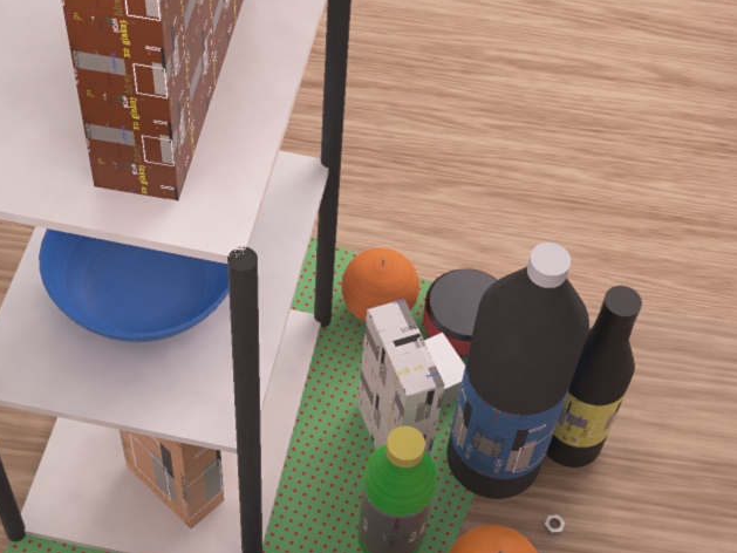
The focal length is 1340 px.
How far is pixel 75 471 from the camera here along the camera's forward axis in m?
1.198

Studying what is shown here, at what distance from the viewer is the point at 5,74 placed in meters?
0.837

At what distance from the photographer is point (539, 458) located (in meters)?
1.179

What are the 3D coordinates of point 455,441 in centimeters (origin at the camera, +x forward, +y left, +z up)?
(119.0, -7.7, -14.6)

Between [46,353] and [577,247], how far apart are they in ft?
4.975

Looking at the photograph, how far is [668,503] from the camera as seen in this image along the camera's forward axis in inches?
48.19

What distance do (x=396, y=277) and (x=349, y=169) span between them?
1.202m

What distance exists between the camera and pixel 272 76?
84.9 cm

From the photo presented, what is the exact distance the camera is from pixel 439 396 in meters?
1.105

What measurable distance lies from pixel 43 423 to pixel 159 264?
277mm

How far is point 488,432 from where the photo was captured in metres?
1.126

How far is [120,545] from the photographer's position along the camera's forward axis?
3.806 ft

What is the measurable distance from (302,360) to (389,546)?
0.221 metres

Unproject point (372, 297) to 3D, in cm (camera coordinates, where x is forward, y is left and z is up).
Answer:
(126.5, -0.3, -1.9)

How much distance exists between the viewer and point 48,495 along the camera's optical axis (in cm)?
118.4

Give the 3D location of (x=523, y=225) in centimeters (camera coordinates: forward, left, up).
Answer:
(240.1, -27.7, 9.1)

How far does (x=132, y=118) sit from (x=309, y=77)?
73.58 inches

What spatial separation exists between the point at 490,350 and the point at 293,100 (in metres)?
0.296
